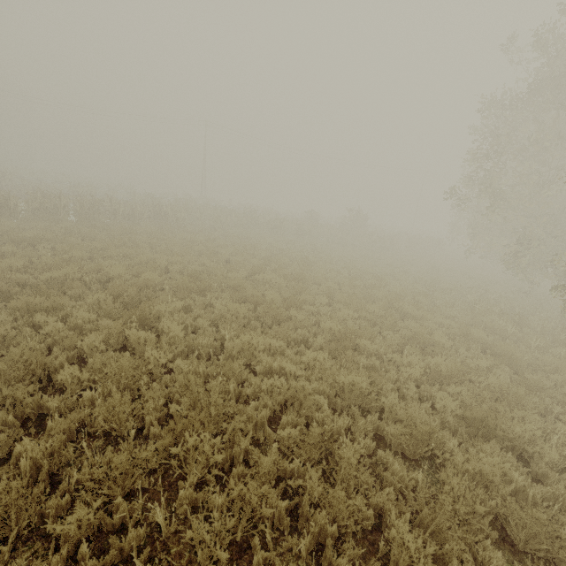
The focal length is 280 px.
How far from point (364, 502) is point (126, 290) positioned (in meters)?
7.37

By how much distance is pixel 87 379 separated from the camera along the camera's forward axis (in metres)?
4.97

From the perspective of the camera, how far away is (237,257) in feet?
46.2

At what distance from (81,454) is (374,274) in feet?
47.7

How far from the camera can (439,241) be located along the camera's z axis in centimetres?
3206

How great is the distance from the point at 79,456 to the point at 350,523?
359 cm

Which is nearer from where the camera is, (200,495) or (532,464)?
(200,495)

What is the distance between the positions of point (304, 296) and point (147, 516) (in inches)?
279

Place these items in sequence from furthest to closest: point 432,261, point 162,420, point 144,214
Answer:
point 432,261 → point 144,214 → point 162,420

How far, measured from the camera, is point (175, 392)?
5.11 metres

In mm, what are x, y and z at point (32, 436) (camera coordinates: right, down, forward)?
(-3509, 2148, 3961)

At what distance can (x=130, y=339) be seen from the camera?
5.89 metres

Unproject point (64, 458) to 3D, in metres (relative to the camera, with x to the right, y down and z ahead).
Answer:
(-2.84, 2.28, 3.67)

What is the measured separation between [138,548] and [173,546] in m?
0.35

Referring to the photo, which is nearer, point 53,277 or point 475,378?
point 475,378

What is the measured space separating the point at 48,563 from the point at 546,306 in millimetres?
20216

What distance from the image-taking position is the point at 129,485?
338 cm

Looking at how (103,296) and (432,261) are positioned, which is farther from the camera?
(432,261)

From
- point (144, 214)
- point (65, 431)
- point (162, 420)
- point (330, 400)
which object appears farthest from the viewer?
point (144, 214)

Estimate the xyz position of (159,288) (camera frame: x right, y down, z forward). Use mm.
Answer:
(-4165, 194, 9555)

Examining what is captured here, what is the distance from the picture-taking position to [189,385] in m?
4.81
